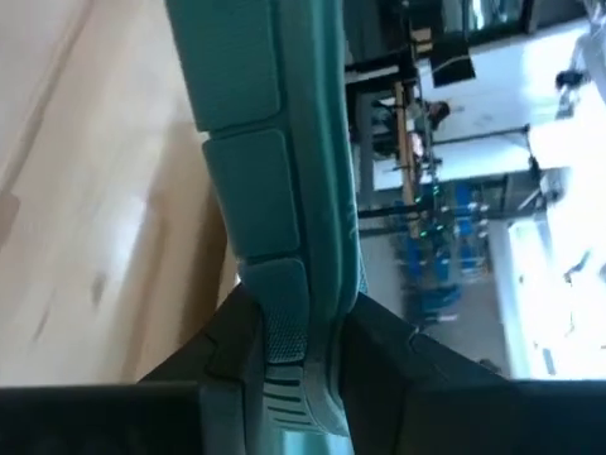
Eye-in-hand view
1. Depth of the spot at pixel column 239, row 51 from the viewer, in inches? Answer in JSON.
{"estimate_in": 2.6}
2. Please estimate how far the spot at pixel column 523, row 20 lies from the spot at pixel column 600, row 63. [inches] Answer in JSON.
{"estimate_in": 34.5}
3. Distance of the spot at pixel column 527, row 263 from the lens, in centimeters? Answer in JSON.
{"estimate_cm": 473.3}
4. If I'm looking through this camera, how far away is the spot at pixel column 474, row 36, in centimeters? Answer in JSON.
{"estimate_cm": 470.2}
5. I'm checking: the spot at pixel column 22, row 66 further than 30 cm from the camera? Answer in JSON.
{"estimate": false}
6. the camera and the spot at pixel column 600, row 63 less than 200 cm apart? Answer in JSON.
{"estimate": false}
